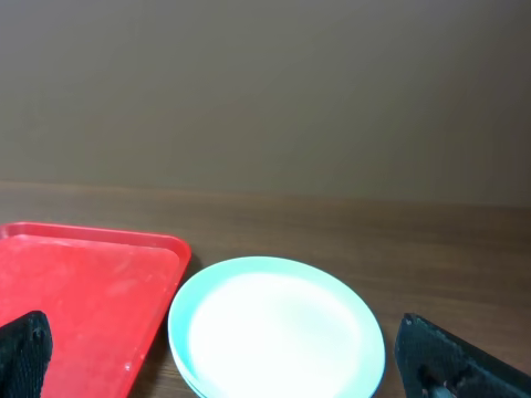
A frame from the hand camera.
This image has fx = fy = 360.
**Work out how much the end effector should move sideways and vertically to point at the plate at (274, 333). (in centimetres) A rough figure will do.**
right: 5 / down: 18

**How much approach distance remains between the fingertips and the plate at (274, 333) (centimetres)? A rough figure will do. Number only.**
17

